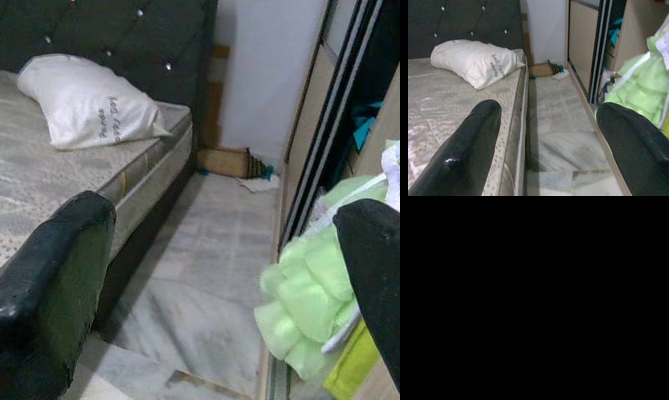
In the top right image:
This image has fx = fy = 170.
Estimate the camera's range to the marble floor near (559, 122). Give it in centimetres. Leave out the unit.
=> 120.8
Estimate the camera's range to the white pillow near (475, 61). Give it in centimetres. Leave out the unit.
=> 91.4
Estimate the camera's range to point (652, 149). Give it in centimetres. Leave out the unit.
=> 6.0
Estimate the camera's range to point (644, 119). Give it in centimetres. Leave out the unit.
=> 7.3
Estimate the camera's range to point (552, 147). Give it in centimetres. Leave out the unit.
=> 104.1
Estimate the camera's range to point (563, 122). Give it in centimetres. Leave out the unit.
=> 120.5
